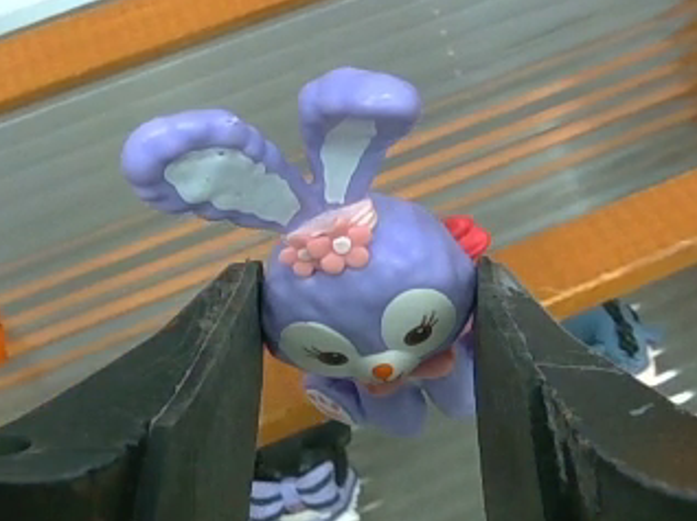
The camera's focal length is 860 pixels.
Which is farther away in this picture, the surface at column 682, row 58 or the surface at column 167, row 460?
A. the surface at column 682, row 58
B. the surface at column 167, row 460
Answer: A
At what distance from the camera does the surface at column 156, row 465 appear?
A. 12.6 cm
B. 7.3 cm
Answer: B
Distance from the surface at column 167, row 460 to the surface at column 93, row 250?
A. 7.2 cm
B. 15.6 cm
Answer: B
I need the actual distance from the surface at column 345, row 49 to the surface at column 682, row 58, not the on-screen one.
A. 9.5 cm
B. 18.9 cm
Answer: A
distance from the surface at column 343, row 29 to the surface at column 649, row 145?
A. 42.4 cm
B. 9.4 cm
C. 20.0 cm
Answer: B
